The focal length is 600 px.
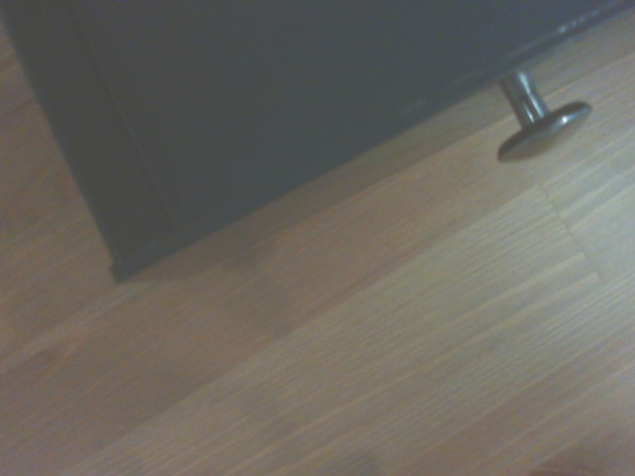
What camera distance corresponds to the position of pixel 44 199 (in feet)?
0.826

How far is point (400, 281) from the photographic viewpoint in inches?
9.69

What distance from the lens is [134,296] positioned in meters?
0.248

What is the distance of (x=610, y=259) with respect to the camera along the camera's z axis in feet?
0.804

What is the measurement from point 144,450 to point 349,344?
93 millimetres

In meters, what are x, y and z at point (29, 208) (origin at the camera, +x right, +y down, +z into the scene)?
(-0.118, -0.015, 0.252)

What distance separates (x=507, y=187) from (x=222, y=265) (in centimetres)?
12.1

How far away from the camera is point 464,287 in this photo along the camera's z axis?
0.245 m

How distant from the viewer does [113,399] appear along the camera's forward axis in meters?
0.245

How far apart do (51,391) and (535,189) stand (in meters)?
0.214

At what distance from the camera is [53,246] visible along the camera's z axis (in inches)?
9.85

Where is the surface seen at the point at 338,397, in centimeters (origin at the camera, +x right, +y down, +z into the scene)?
(1.0, 6.2, 24.3)

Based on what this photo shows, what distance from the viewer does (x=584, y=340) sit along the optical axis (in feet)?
0.797

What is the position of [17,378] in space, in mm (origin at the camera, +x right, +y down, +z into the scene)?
(-121, 54, 246)

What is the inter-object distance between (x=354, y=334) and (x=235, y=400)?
55mm

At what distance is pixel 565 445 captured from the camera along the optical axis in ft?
0.788

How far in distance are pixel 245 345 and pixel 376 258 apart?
0.065 meters

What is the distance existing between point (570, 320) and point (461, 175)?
0.073m
